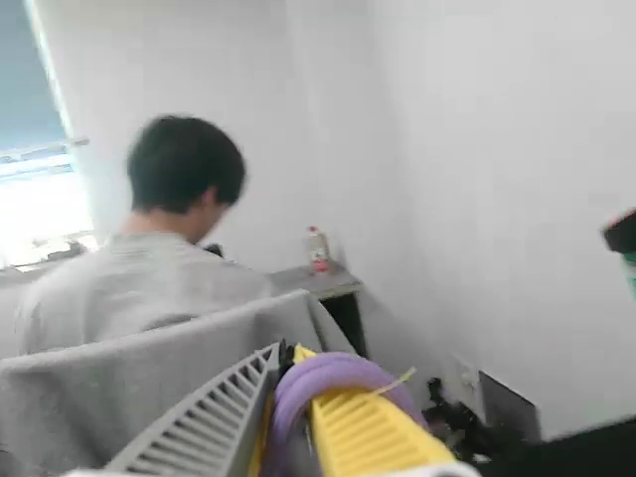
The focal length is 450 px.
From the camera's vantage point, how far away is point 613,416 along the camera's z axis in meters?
1.010

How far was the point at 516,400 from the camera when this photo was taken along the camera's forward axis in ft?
4.554

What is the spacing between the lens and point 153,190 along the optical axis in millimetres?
769

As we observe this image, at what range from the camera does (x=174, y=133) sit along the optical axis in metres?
0.774

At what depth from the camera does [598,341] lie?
1014mm

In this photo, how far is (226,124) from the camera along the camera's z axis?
1999 millimetres

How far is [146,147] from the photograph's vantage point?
0.771 m

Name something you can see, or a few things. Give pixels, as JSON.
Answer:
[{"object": "pouch", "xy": [324, 382]}]

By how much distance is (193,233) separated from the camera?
0.805 metres
